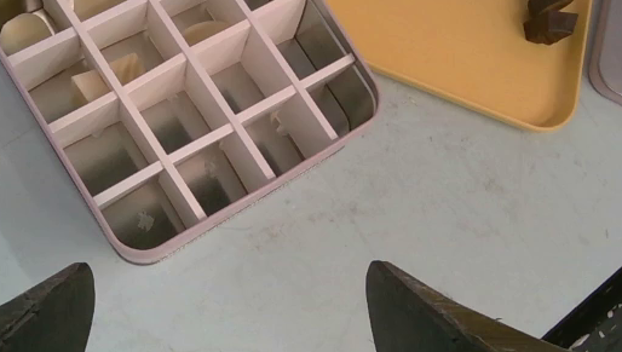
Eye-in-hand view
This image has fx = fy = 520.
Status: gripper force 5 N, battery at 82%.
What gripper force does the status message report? The gripper force is 5 N.
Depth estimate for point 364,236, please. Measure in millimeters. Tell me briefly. 361 millimetres, roughly.
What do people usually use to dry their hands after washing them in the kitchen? A towel or paper towel
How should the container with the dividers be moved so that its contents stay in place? Keep it level and move slowly
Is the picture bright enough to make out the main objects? Yes, it's evenly lit
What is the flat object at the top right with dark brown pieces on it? A yellow-orange tray
